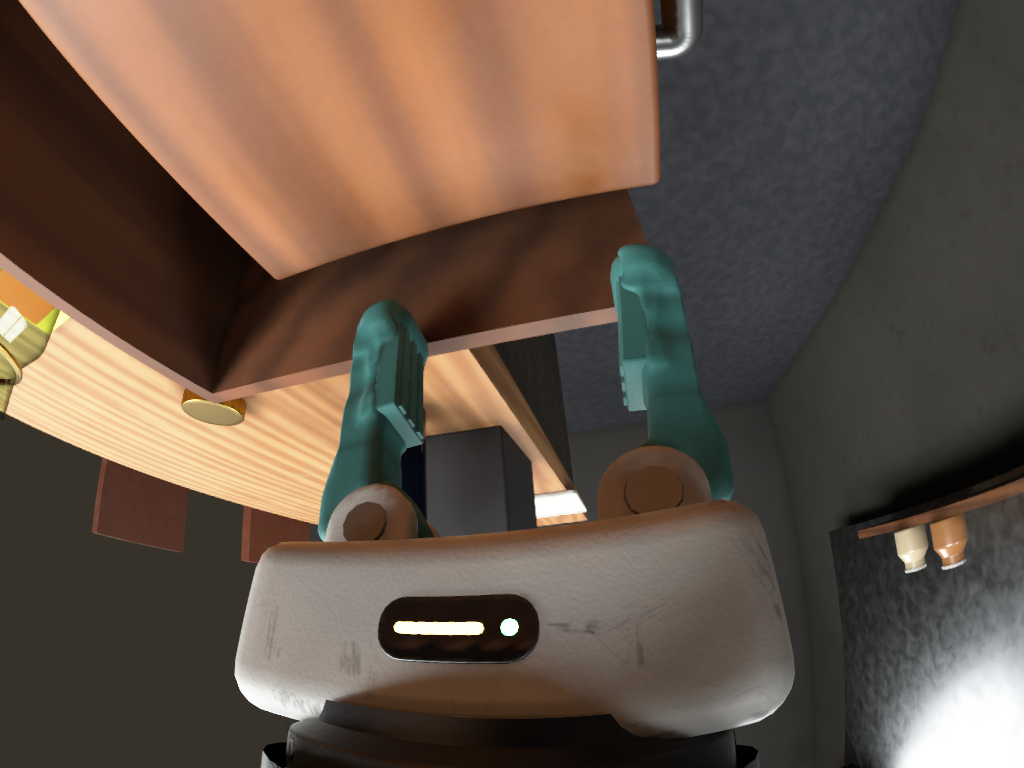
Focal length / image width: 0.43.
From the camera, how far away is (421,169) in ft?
0.345

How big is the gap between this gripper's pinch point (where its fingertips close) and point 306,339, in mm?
80

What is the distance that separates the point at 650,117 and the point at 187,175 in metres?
0.125

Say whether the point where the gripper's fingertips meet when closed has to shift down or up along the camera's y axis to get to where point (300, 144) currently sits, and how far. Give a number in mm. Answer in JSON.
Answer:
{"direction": "up", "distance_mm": 38}

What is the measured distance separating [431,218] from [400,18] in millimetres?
61

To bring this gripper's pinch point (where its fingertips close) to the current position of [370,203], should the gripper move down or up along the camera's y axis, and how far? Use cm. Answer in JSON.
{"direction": "up", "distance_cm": 2.9}

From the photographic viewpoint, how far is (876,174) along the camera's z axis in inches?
39.08

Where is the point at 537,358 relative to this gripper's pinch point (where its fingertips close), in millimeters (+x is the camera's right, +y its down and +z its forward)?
(60, -38, 925)

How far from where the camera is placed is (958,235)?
0.771 meters

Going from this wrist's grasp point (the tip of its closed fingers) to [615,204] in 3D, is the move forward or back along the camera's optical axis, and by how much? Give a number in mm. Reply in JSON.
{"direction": "forward", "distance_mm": 19}

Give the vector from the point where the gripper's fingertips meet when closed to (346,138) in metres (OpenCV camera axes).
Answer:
(-0.041, -0.039, -0.028)

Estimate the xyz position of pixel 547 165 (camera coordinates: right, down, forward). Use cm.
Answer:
(0.9, -5.8, 10.7)

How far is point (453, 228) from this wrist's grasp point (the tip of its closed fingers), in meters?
0.051

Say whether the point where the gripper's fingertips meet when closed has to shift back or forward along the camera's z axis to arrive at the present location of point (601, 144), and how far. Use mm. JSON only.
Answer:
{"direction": "back", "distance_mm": 20}

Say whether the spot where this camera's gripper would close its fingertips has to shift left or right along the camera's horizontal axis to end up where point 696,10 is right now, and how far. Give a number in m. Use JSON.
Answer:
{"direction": "right", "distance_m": 0.049}

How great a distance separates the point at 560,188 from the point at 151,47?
0.375 feet

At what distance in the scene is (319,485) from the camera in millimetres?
764

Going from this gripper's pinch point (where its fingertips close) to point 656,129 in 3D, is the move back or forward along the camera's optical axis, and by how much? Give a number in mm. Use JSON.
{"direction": "back", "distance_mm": 24}

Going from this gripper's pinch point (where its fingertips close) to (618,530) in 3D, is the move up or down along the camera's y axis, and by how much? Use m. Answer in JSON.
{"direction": "down", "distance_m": 0.039}

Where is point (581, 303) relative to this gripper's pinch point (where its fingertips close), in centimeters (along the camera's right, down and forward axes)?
(2.0, -0.1, 0.6)
